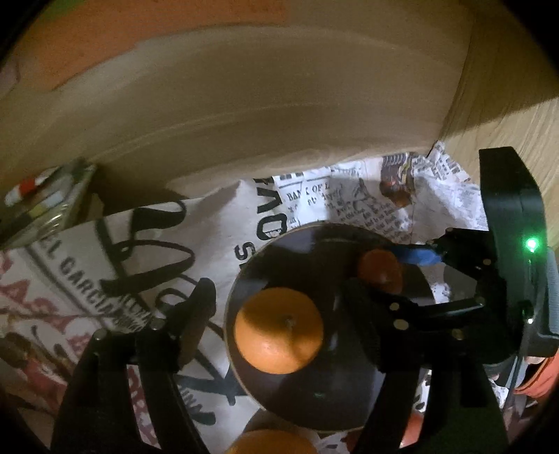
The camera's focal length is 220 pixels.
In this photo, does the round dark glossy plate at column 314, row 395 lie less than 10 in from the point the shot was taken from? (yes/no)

yes

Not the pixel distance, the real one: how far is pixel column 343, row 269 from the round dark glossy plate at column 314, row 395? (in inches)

~4.7 in

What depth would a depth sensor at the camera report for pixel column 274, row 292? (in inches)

~5.7 in

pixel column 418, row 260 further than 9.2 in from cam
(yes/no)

no

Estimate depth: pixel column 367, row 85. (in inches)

~7.3 in

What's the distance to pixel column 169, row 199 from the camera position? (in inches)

~8.1 in

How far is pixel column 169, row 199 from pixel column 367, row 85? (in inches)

~9.8 in

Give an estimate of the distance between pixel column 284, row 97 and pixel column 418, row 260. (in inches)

~7.5 in

